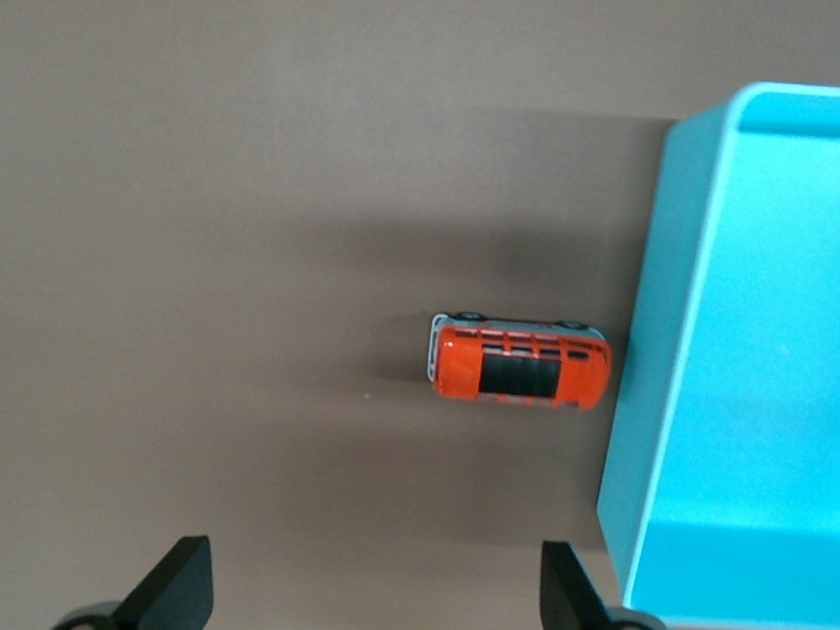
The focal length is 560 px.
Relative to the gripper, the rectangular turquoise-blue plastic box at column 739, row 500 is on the right.
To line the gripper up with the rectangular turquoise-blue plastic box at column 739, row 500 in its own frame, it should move 0.27 m right and 0.09 m down.
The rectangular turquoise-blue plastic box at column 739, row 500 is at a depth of 0.44 m.
